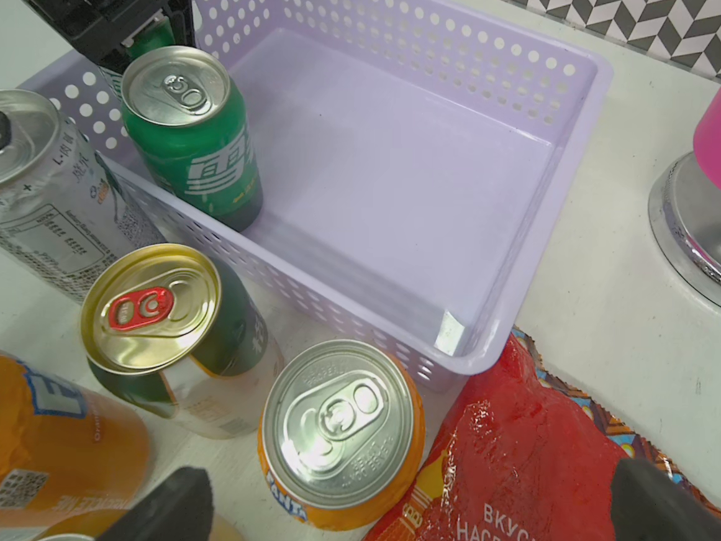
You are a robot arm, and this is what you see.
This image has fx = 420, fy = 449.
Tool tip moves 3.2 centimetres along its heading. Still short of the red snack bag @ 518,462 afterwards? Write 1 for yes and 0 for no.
1
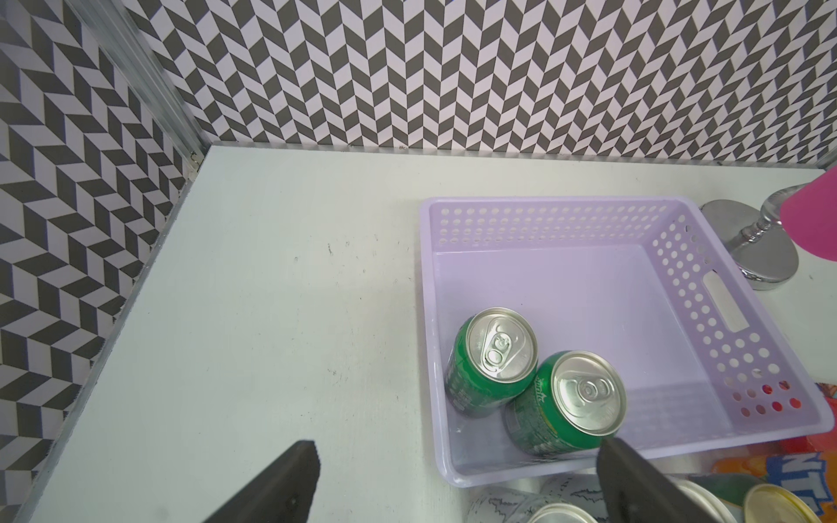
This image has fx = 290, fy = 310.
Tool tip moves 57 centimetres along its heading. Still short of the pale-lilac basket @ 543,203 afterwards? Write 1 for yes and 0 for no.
0
